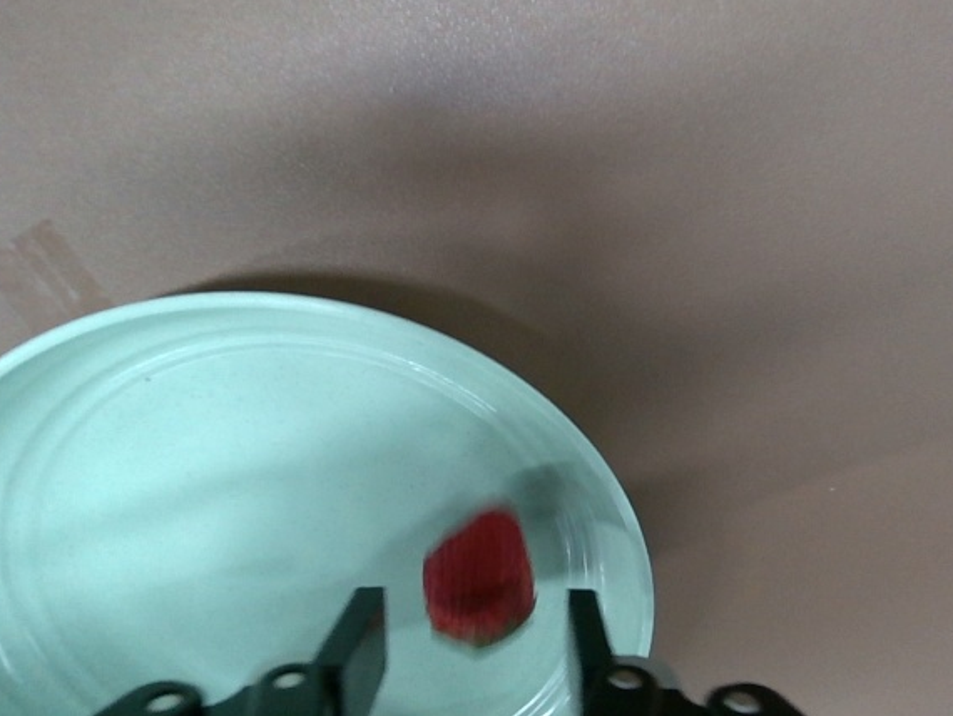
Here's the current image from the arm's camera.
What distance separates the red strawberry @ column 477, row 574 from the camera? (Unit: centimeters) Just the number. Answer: 17.0
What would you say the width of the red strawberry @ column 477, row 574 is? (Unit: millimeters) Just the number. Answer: 29
